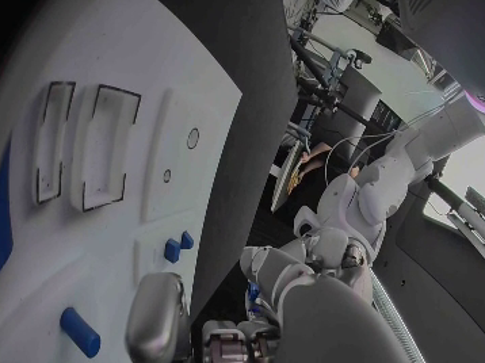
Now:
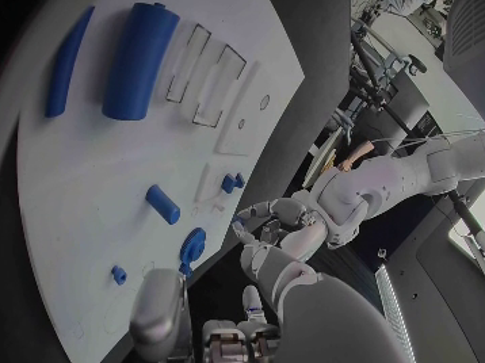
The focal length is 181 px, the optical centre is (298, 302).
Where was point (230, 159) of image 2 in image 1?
[167, 221]
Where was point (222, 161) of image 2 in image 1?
[156, 229]
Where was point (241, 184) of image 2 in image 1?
[190, 243]
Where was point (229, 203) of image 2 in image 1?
[184, 268]
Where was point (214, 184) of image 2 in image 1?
[154, 259]
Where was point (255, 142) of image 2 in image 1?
[196, 189]
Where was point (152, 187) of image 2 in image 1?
[65, 312]
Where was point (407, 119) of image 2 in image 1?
[363, 112]
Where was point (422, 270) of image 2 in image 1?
[404, 255]
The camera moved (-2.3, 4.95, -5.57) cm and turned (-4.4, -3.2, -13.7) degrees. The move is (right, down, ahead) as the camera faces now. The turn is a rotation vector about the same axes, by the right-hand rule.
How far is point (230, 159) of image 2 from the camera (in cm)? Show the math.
Same point in image 1: (167, 221)
Lens distortion: too large to triangulate
Depth ≈ 24.3 cm
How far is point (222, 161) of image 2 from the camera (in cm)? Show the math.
Same point in image 1: (156, 229)
Lens distortion: too large to triangulate
Depth ≈ 22.9 cm
